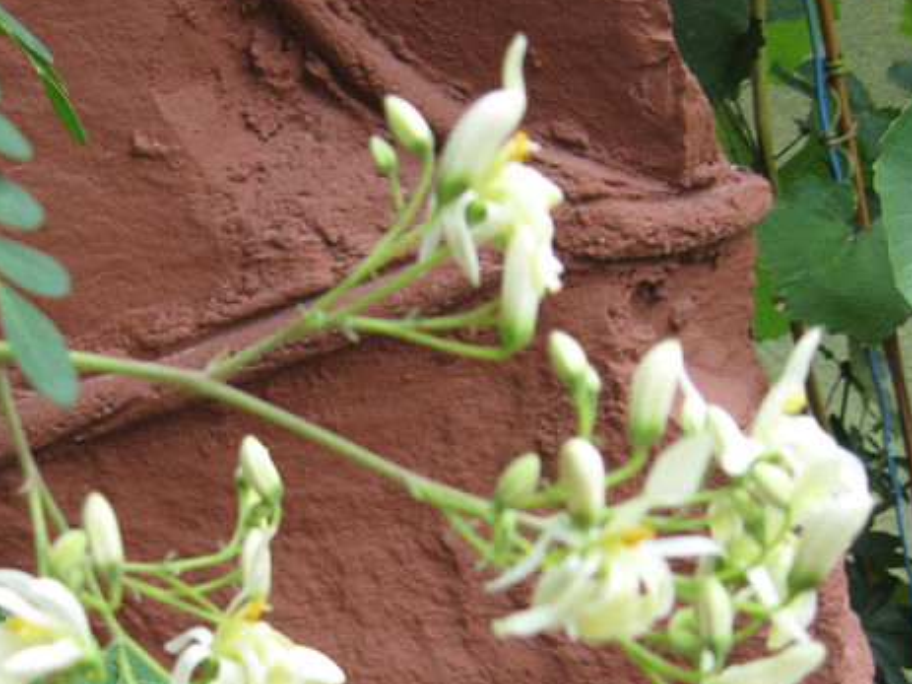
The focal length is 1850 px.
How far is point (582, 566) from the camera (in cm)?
24.0
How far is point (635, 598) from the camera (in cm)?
23.9
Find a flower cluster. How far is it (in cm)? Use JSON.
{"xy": [710, 523], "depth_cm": 26.4}
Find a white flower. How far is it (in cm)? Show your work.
Pixel: (499, 202)
Endpoints: (511, 44), (511, 343)
Apparent span = 343 − 44 = 299 px
Real span ≈ 4.4 cm
Distance = focal length × real span / apparent span = 1850 × 4.4 / 299 = 27.2 cm
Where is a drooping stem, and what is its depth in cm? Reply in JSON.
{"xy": [24, 452], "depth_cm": 27.1}
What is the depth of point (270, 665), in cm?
27.3
